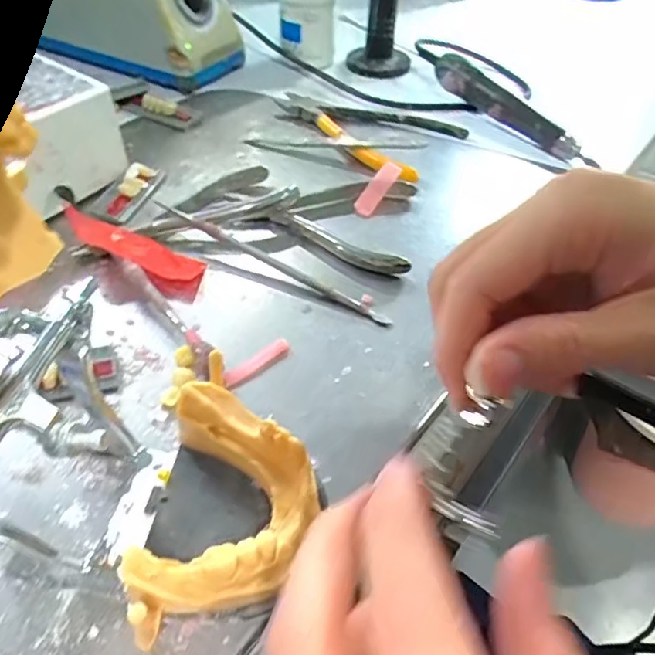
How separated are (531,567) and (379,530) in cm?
4.2

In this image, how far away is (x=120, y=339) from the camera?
0.28m

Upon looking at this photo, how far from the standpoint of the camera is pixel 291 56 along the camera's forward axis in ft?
1.77

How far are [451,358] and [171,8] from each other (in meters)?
0.42

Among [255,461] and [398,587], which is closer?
[398,587]

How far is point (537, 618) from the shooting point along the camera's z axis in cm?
12.6

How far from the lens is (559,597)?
104.5 centimetres

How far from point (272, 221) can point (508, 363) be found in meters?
0.22

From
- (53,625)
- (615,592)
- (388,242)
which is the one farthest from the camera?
(615,592)

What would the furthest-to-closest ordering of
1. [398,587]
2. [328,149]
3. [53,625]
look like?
[328,149], [53,625], [398,587]

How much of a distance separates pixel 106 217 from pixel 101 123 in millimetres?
61

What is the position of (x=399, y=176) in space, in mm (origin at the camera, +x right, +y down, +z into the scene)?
(48, -100, 384)

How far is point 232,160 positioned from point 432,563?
0.35 m

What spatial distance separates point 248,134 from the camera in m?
0.44

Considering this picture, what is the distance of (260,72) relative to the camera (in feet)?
1.85

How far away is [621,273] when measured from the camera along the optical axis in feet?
0.56

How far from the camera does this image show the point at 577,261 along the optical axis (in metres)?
0.17

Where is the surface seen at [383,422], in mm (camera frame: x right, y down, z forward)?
(25, 42, 255)

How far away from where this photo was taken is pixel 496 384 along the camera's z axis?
0.17 meters

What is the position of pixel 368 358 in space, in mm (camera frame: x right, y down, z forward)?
(20, 15, 279)

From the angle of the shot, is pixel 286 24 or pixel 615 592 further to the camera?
pixel 615 592

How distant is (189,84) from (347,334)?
32.0 centimetres

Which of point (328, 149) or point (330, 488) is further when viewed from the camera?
point (328, 149)
